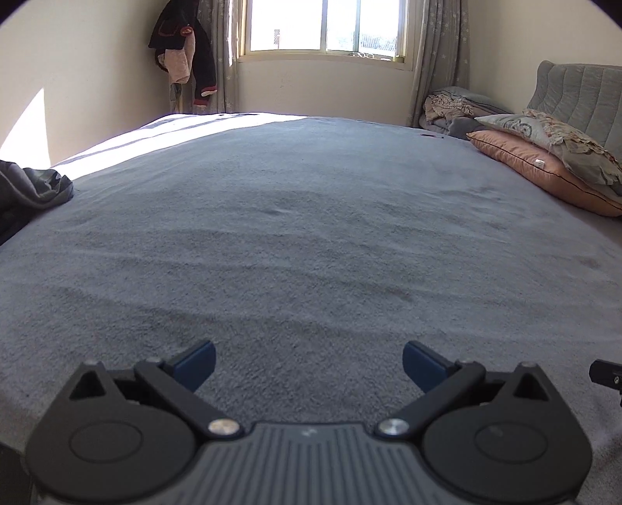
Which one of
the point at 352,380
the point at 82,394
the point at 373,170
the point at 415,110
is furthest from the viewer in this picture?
the point at 415,110

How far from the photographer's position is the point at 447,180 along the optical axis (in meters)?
0.523

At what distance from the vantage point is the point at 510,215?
0.398 meters

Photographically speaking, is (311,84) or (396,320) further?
(311,84)

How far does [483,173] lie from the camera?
0.628 meters

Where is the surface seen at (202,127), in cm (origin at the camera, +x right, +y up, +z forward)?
(-41.8, 57.5, 98.6)

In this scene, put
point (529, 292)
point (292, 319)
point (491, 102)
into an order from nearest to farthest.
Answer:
point (292, 319) < point (529, 292) < point (491, 102)

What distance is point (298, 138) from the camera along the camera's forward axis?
0.766 m

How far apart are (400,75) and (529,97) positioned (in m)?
1.089

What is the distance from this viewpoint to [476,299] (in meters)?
0.222

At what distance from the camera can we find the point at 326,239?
0.961 ft

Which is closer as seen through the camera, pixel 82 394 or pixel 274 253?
pixel 82 394

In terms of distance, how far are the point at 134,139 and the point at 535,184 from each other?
4.590ft

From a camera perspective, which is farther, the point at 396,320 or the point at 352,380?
the point at 396,320

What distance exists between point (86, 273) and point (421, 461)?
0.304 m

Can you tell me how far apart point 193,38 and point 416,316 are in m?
2.459

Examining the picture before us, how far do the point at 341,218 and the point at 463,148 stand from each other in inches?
37.47

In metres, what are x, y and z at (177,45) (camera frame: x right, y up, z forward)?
(-0.991, 1.720, 1.508)

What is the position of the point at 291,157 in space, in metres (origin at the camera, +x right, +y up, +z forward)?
(-0.036, 0.244, 0.573)

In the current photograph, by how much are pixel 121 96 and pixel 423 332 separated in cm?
236.8

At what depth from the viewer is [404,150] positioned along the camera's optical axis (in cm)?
74.2

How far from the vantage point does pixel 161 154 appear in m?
0.639

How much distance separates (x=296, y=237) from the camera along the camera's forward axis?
0.290 metres
